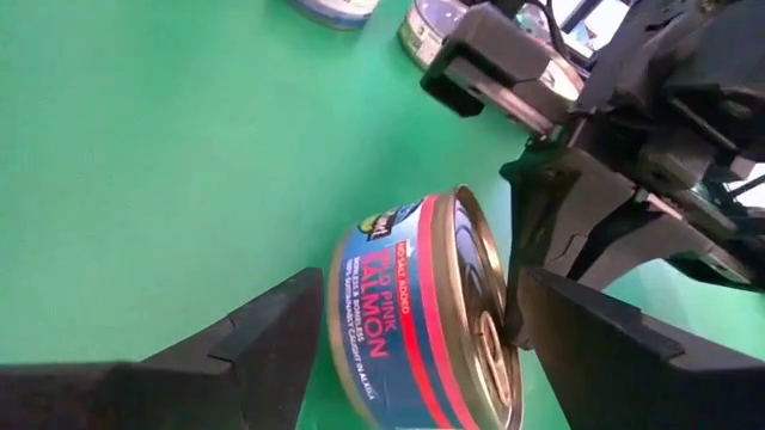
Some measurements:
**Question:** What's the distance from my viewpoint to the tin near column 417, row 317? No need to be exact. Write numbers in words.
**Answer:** eleven centimetres

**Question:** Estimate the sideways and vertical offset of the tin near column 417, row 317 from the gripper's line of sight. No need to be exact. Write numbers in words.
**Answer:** zero centimetres left / one centimetre down

